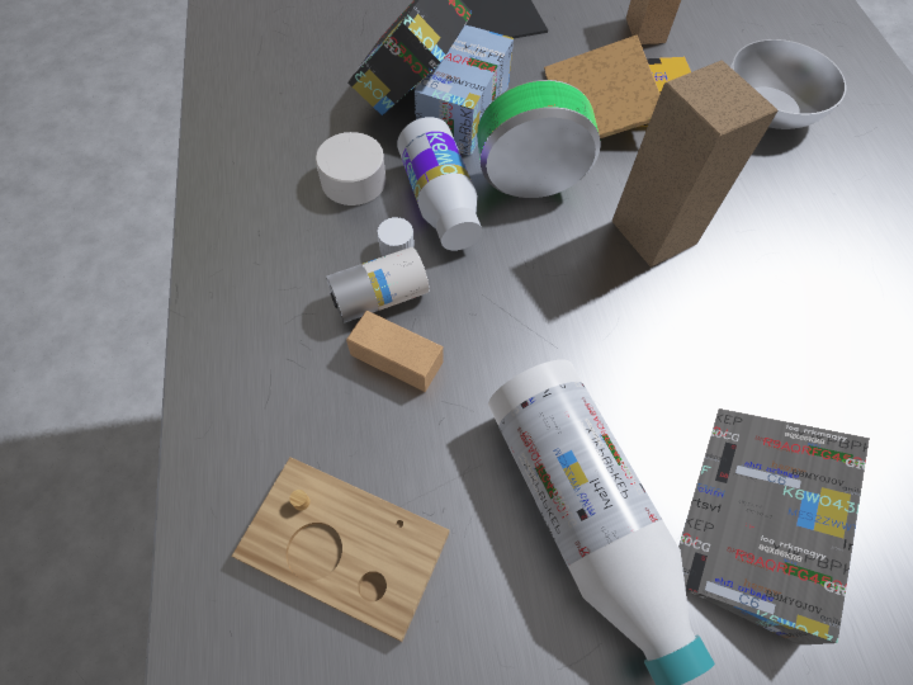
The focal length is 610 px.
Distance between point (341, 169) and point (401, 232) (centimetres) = 6.9
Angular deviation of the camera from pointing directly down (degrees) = 28
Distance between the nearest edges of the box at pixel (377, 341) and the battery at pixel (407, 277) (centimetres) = 0.3
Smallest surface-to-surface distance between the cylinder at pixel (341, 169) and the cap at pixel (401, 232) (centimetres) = 3.7
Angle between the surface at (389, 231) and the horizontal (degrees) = 0
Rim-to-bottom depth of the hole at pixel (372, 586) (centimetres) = 0.9
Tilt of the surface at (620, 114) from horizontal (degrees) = 19
